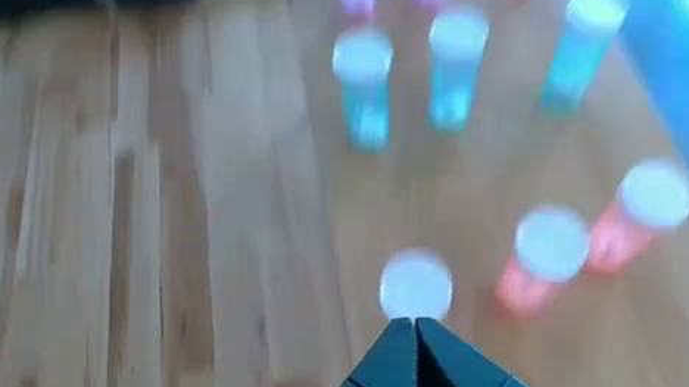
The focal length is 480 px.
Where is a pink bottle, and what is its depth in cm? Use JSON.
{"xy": [654, 202], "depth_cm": 18.2}
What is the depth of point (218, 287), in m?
0.404
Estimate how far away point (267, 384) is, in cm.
37.1
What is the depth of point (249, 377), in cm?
37.3
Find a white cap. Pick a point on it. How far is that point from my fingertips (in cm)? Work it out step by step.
Where the fingertips would meet: pixel (421, 336), depth ≈ 10.9 cm
White cap: pixel (552, 230), depth ≈ 18.0 cm
Forward = object depth - fingertip depth = 18.0 - 10.9 = 7.1 cm
Right of the fingertips ≈ 5.7 cm
Down from the fingertips ≈ -2.8 cm
Straight-line distance = √(forward² + right² + down²) = √(7.1² + 5.7² + (-2.8)²) = 9.5 cm
